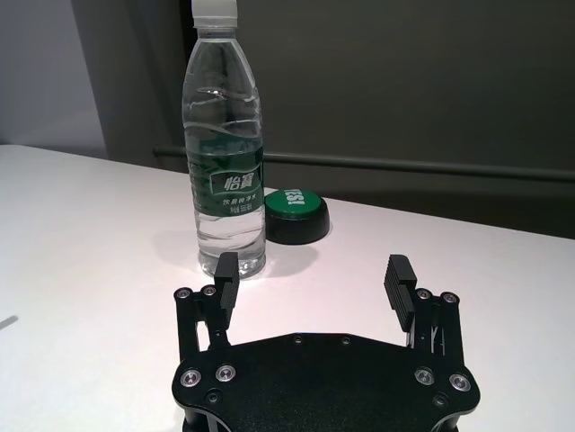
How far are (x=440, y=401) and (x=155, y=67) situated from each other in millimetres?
817

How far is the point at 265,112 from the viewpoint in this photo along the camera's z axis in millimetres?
896

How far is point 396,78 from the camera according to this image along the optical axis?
2.620 ft

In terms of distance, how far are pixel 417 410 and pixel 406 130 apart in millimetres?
839

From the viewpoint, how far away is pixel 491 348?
0.829 feet

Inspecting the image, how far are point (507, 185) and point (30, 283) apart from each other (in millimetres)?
958

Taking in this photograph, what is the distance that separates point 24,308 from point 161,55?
25.42 inches

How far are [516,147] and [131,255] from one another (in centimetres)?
85.4

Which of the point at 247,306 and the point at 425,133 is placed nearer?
the point at 247,306

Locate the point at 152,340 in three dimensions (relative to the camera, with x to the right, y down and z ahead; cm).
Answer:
(-9.9, 8.7, 25.5)

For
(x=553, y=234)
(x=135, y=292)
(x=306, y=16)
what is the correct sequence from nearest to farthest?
(x=135, y=292) < (x=306, y=16) < (x=553, y=234)

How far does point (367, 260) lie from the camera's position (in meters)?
0.350

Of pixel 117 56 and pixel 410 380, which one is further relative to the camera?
pixel 117 56

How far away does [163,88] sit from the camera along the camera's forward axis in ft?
2.566

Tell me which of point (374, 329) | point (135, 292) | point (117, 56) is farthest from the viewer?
point (117, 56)

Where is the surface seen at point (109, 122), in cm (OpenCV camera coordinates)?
(-31.6, -17.0, 61.5)

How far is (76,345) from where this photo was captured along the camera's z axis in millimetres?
249

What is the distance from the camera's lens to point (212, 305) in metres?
0.142

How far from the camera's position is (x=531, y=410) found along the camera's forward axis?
0.691 ft

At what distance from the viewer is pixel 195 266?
336 mm

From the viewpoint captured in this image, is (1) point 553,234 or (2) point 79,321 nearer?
(2) point 79,321

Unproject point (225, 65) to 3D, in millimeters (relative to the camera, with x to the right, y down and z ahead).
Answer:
(-44, -104, 238)

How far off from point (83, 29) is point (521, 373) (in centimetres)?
68.3
